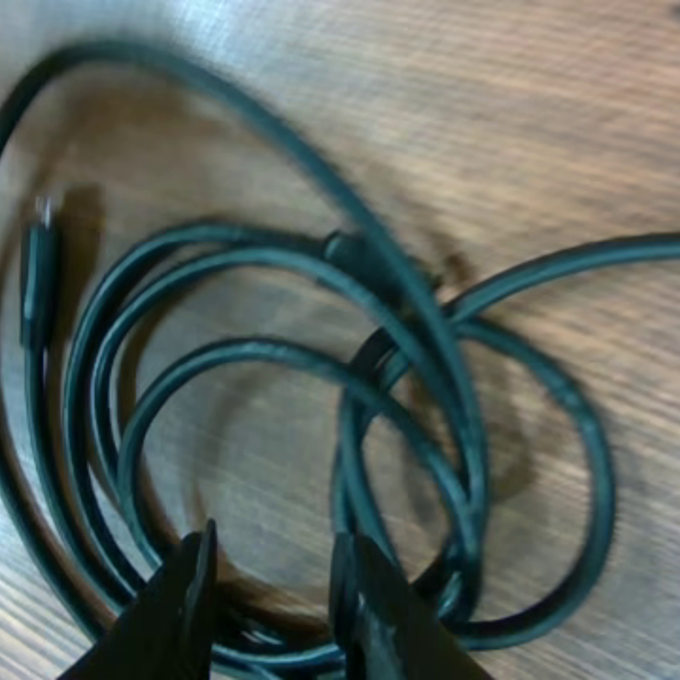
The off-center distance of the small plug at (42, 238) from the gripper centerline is 7.0 centimetres left.
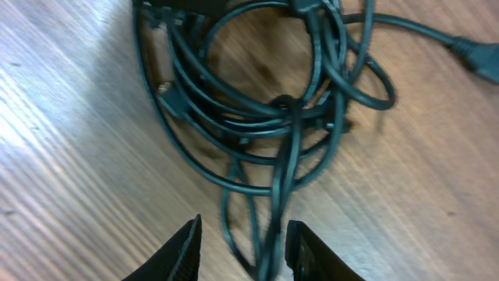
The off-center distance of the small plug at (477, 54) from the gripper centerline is 14.9 centimetres right.
